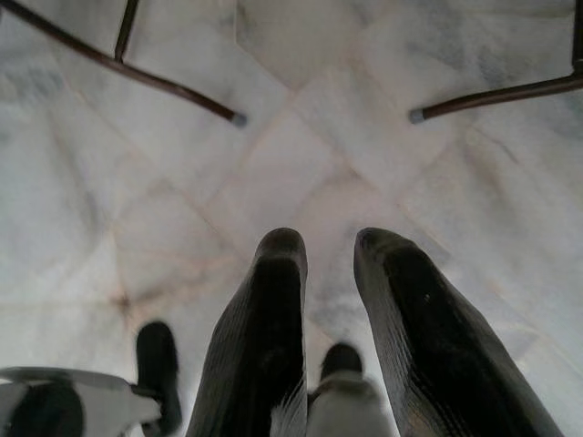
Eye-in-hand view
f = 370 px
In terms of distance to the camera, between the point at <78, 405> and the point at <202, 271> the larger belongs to the point at <202, 271>.
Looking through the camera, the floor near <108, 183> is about 725 millimeters away.
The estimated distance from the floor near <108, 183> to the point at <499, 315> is 763 millimeters.
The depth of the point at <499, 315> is 628 millimeters.
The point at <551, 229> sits 638 millimeters from the camera.
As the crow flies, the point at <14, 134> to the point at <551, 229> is 1068 millimeters.
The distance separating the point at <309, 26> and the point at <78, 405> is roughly 733 millimeters.
